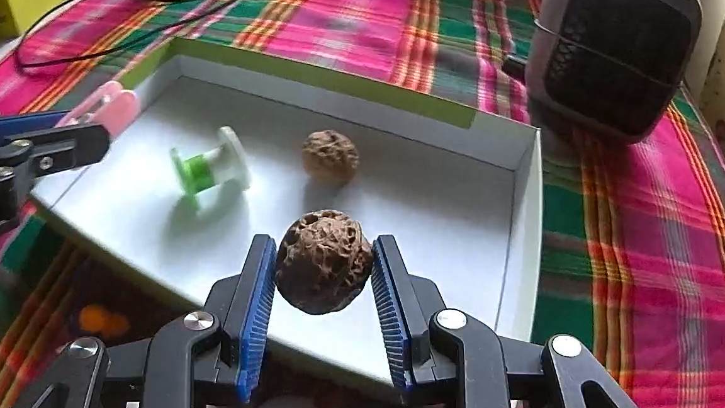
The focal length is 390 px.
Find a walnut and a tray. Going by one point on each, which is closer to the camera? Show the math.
Walnut: at (323, 256), depth ≈ 10.4 cm
Tray: at (449, 177), depth ≈ 20.6 cm
Depths: 10.4 < 20.6
Closer: walnut
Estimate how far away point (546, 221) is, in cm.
18.7
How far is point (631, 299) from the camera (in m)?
0.147
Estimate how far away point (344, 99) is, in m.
0.225
